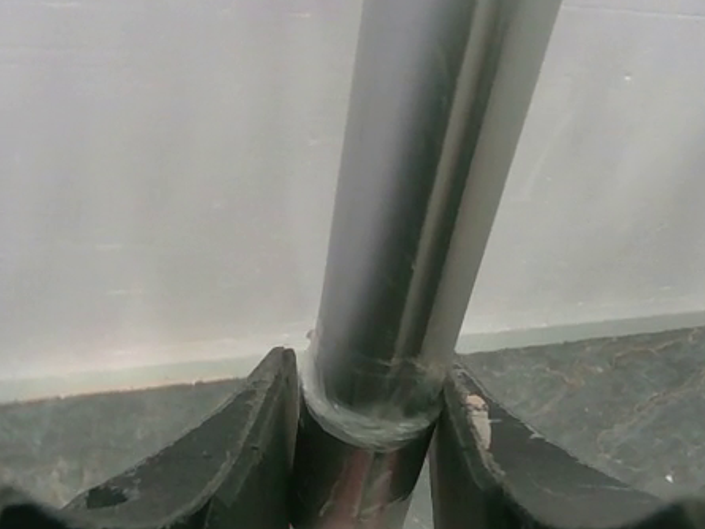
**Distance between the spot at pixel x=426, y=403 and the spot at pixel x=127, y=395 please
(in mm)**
It comes to 350 millimeters.

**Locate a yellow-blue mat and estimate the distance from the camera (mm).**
This image doesn't seem to have a yellow-blue mat in it.

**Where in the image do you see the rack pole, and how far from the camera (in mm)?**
x=434, y=148, 89 millimeters

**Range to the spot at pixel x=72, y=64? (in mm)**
The spot at pixel x=72, y=64 sits about 332 millimeters away.

